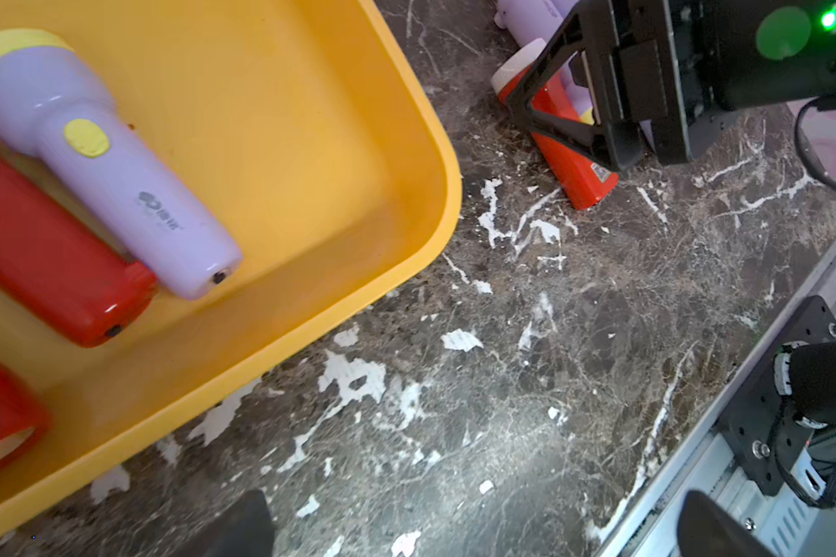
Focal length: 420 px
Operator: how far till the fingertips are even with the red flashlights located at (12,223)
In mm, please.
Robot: Approx. 95 mm.
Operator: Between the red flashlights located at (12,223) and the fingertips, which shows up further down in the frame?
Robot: In the frame, the fingertips appear further down.
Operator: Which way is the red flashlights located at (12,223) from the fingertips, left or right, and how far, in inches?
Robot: Maybe 7.2 in left.
